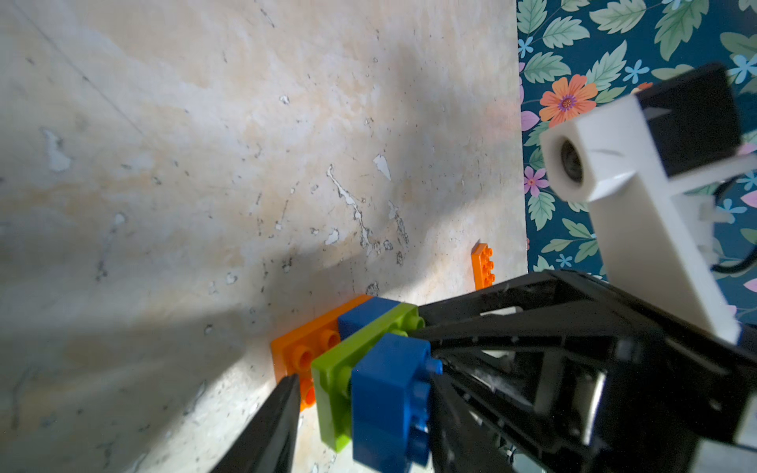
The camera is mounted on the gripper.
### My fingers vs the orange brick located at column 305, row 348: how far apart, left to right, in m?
Around 0.026 meters left.

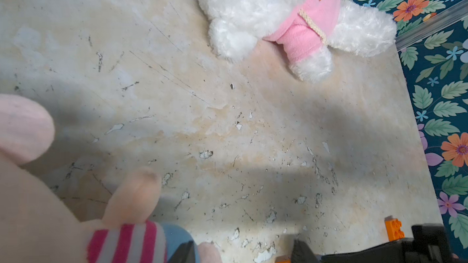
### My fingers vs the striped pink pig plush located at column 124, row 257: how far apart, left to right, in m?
Around 0.059 meters left.

